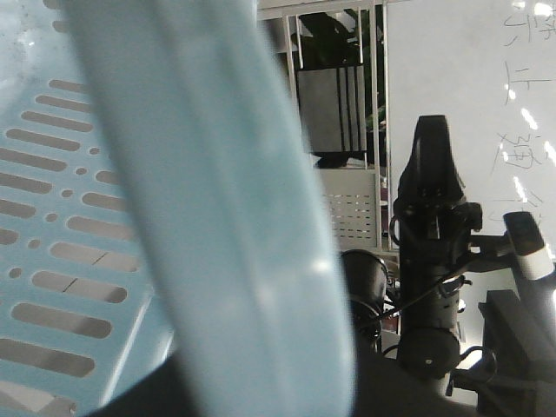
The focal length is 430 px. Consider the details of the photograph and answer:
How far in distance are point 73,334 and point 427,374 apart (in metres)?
0.341

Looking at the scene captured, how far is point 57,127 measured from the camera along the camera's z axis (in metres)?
0.291

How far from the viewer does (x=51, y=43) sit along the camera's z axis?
31.1 cm

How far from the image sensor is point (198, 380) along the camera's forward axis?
2.55 inches

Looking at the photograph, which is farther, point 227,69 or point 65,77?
point 65,77

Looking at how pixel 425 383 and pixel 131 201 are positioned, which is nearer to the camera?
pixel 131 201

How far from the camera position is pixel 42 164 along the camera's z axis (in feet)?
0.894

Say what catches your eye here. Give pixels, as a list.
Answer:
- whiteboard [469, 77]

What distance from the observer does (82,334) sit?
0.214 metres

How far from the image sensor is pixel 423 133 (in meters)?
0.352

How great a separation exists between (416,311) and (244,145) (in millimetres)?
390

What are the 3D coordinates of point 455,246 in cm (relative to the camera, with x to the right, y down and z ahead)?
(15.7, 4.5, 36.1)

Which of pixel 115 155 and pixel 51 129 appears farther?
pixel 51 129

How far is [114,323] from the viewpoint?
0.219 m

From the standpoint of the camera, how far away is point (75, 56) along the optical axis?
0.320 metres

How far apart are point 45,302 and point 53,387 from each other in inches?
1.67

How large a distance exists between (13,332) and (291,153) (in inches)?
8.32

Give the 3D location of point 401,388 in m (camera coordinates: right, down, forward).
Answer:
(0.022, 0.032, 0.070)
